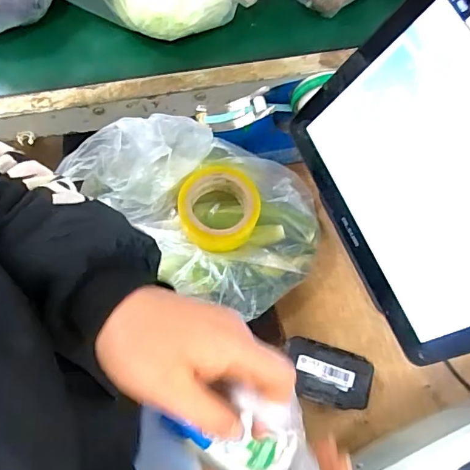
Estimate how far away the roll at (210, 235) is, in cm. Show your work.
Opposite edges: (218, 163), (218, 252)
True size ≈ 12.4 cm
Apparent size = 252 − 163 = 89 px
Focal length ≈ 460 px
Depth = focal length × true size / apparent size = 460 × 12.4 / 89 = 64.1 cm
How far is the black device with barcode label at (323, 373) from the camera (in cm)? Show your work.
Opposite edges: (284, 348), (373, 377)
True size ≈ 13.1 cm
Apparent size = √((373 − 284)² + (377 − 348)²) = 94 px
Depth = focal length × true size / apparent size = 460 × 13.1 / 94 = 64.1 cm
